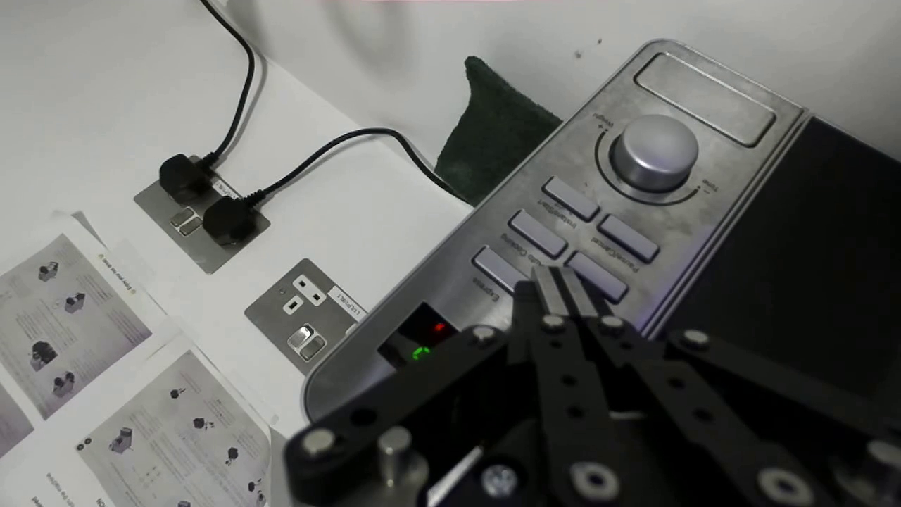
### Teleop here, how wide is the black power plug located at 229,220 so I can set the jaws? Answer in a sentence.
That'd be about 5.6 centimetres.

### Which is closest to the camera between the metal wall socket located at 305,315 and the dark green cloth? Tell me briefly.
Closer: the dark green cloth

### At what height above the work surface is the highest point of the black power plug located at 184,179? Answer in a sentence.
It reaches 20.7 centimetres.

